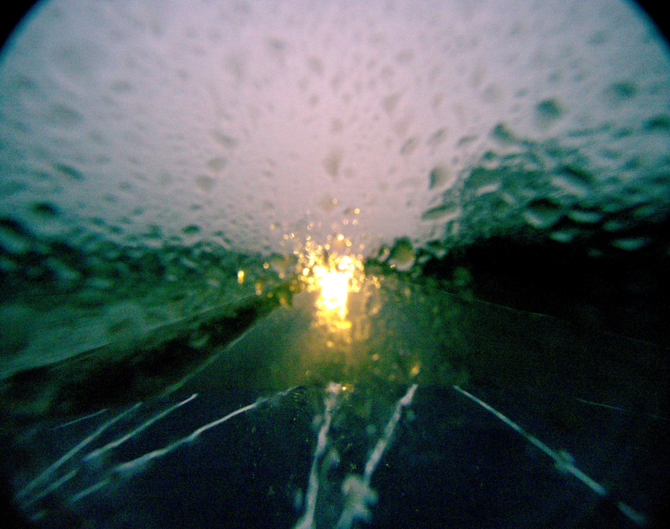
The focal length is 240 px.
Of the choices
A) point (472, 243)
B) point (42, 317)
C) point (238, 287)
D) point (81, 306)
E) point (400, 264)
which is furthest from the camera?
point (238, 287)

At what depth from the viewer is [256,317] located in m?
8.01

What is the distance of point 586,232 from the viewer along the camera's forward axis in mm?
10573

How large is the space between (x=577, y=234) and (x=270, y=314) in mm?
13300

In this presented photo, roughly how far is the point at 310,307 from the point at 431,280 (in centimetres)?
1558

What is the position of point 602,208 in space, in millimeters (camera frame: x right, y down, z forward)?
(10981, -2428, 9721)

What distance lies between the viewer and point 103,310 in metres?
25.9

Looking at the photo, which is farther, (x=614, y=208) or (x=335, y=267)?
(x=335, y=267)

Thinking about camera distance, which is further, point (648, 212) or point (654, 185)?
point (648, 212)

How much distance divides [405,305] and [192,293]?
42.8 meters

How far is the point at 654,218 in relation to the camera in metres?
7.92

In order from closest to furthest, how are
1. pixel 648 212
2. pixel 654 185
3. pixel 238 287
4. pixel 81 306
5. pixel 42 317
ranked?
pixel 654 185
pixel 648 212
pixel 42 317
pixel 81 306
pixel 238 287

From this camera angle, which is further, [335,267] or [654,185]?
[335,267]

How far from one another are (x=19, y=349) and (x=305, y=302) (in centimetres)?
1708

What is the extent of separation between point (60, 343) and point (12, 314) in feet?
64.4

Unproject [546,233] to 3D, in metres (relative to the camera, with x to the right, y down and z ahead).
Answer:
(11.06, -1.78, 12.39)

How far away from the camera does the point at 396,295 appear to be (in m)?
12.2

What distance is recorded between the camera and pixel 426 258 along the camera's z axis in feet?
98.5

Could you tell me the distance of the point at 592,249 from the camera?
30.8 ft

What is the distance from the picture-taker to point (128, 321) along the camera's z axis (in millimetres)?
20164

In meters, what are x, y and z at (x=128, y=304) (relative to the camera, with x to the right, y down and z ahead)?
(-25.88, 4.68, 29.33)

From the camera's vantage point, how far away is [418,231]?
241 centimetres

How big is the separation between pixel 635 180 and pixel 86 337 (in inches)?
1154
